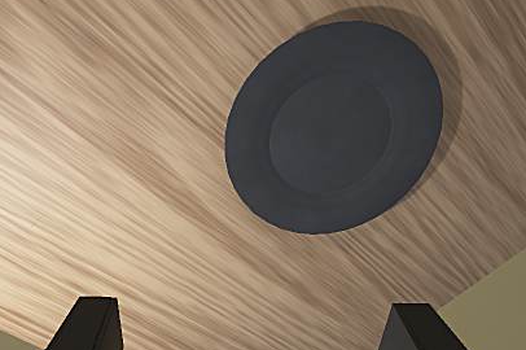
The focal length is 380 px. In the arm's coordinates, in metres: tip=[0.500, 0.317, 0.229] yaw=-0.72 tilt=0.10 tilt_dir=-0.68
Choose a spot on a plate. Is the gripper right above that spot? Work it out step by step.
Plate: pixel (333, 127)
Going straight down, the gripper lands at: (198, 82)
Error right in the image ≈ 0.140 m
Error up in the image ≈ -0.044 m
Image right, in the arm's axes = (cos(yaw), sin(yaw)) = (cos(-0.72), sin(-0.72)) = (0.752, -0.659)
Image up, in the arm's axes = (-sin(yaw), cos(yaw)) = (0.659, 0.752)
Move = error right × image right + error up × image up = 0.140 × (0.752, -0.659) + (-0.044) × (0.659, 0.752) = (0.076, -0.125) m
Goal = tip + move = (0.500, 0.317) + (0.076, -0.125) = (0.576, 0.192) m
Distance to move = √(0.076² + (-0.125)²) = 0.146 m
Lined up (within 0.02 m)? 0.146 ≥ 0.02, so no
